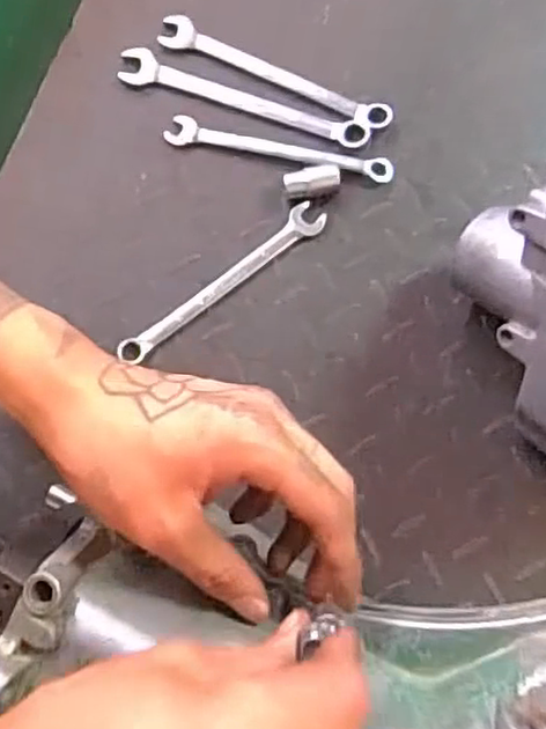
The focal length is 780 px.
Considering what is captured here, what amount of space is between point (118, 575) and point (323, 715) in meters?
0.124

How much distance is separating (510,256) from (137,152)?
0.906 feet

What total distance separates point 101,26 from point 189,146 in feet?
0.425

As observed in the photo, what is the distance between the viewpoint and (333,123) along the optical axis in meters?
0.568

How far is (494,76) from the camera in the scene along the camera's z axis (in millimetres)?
591

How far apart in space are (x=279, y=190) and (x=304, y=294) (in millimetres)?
80

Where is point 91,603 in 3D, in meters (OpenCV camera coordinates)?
(-0.073, 0.095, 0.321)

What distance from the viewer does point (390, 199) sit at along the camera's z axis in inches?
22.09

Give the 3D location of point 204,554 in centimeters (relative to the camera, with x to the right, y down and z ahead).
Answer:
(-2.8, 7.5, 31.8)

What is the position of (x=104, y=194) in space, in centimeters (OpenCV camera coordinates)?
(-12.3, -12.4, 55.1)

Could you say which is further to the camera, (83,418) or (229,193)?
(229,193)

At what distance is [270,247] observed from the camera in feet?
1.796

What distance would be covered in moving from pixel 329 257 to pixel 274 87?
14.4cm

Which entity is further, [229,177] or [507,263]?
[229,177]

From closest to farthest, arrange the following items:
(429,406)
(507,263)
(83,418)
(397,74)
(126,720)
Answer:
(126,720) → (83,418) → (507,263) → (429,406) → (397,74)

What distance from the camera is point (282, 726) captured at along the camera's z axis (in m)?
0.239

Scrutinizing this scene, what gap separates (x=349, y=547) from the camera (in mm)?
329

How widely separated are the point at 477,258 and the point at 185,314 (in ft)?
0.644

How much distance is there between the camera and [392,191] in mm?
562

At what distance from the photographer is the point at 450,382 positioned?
1.745ft

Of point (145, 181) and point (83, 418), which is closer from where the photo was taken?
point (83, 418)

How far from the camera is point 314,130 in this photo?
569mm

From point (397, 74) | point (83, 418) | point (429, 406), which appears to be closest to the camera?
point (83, 418)
